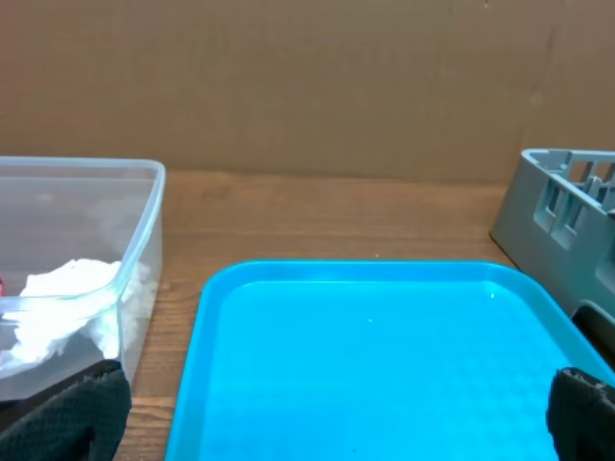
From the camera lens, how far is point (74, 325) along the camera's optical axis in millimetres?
235

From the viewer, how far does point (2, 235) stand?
382 millimetres

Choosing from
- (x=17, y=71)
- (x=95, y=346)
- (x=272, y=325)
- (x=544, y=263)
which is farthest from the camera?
(x=17, y=71)

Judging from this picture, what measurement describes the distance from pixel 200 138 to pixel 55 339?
0.407 m

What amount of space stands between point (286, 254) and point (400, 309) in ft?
0.428

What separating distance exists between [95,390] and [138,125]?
22.20 inches

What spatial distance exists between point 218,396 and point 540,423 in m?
0.214

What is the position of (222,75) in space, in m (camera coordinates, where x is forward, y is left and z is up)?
(0.561, 0.106, 0.194)

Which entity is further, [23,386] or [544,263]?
[544,263]

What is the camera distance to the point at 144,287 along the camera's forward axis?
0.309 meters

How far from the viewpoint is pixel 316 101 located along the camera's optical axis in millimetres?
578

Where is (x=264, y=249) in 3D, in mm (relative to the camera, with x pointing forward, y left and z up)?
(452, 42, -19)

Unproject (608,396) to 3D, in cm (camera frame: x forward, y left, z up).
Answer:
(7.3, -5.3, -2.9)

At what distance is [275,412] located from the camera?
0.283 metres

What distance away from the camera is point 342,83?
0.567 metres

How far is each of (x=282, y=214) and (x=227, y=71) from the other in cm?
19.6

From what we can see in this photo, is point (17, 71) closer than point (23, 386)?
No

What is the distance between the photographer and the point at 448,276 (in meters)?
0.414

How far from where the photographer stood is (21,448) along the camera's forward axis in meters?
0.068

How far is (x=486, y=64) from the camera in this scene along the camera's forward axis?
557 millimetres

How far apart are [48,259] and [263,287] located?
0.187 meters

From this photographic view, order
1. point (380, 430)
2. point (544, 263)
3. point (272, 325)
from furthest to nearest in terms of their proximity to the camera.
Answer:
point (544, 263), point (272, 325), point (380, 430)
